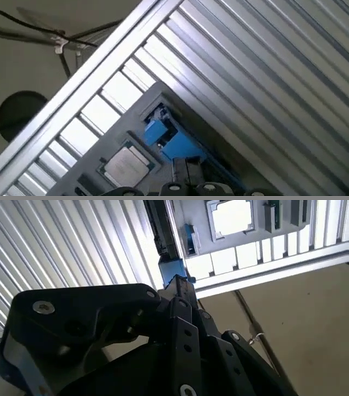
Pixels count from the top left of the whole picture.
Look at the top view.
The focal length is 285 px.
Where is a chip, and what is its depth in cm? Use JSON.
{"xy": [127, 166], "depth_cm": 33.2}
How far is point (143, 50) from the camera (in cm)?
35.3
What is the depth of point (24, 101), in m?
1.164
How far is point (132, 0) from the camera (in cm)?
115.9
